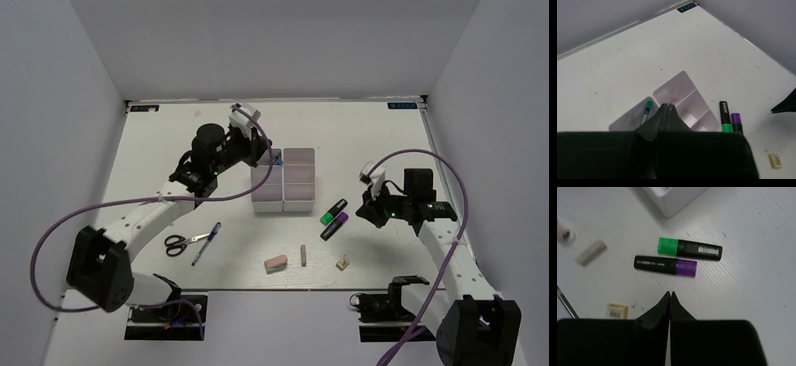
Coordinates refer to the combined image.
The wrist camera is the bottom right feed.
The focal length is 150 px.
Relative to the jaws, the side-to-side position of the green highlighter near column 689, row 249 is 27 millimeters to the right.
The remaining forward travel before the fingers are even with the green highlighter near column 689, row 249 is 104 millimeters.
